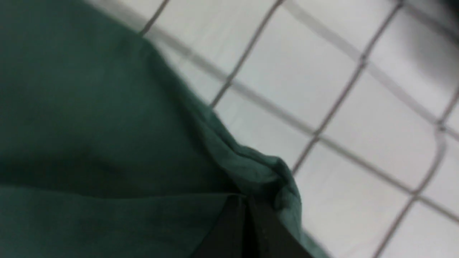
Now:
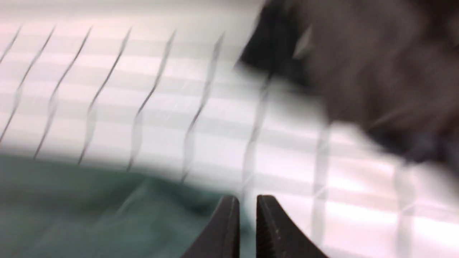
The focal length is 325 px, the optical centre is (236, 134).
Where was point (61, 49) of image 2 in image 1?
out of view
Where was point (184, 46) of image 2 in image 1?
out of view
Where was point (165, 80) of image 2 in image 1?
out of view
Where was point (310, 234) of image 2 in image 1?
[386, 229]
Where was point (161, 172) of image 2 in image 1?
[172, 63]
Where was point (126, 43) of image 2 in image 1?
out of view
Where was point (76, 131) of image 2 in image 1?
out of view
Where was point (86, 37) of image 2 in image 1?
out of view
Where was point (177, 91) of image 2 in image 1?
out of view
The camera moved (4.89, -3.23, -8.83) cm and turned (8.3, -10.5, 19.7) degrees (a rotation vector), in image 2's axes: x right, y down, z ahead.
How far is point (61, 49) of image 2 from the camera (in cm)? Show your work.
In image 1: out of view, so can't triangulate
Depth: about 33.1 cm
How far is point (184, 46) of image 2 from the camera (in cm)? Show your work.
In image 1: out of view, so can't triangulate
Depth: about 29.1 cm
